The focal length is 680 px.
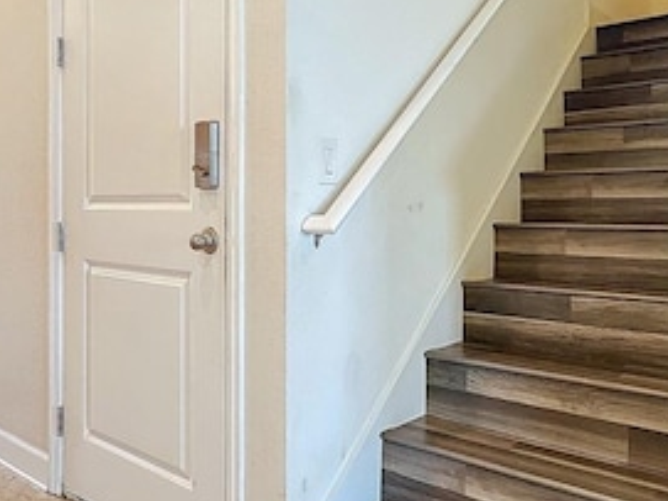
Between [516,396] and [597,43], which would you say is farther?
[597,43]

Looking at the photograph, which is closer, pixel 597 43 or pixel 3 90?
pixel 3 90

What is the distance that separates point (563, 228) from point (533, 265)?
159mm

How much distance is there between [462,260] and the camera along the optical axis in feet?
7.88

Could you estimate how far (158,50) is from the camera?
6.14 feet

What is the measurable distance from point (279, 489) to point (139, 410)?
0.56m

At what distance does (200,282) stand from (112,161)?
538 mm

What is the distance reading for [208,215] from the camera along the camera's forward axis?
1.77m

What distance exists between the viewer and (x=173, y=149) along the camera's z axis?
184 cm

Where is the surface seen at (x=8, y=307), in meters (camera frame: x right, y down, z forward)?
(-1.27, 0.22, 2.47)

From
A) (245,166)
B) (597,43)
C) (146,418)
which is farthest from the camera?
(597,43)

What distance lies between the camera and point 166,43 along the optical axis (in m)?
1.85

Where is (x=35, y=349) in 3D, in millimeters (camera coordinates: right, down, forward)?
(-1106, 367, 2365)

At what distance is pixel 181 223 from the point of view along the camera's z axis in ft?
6.03

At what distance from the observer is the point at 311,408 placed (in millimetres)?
1732

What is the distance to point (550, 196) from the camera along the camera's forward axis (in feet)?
9.04

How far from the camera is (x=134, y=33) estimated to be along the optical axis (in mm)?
1927

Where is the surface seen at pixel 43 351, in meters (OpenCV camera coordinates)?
(-1.06, 0.37, 2.33)

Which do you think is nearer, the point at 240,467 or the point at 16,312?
the point at 240,467

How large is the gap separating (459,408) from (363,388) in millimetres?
351

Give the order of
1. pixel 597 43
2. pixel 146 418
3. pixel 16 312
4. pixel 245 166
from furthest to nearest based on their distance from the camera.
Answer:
pixel 597 43
pixel 16 312
pixel 146 418
pixel 245 166

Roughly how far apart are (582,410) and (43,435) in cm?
173

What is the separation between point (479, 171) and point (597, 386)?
85 cm
